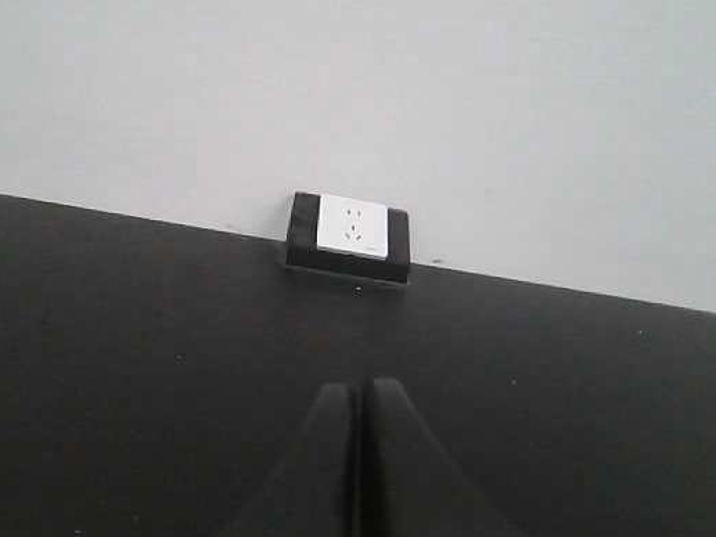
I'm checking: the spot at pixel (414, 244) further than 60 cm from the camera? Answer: Yes.
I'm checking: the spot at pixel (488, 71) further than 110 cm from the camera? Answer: No.
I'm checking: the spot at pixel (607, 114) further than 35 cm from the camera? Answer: Yes.
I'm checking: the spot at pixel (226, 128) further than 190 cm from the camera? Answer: No.
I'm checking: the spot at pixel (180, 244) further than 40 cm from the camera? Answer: Yes.
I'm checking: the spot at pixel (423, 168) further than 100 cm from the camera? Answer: No.
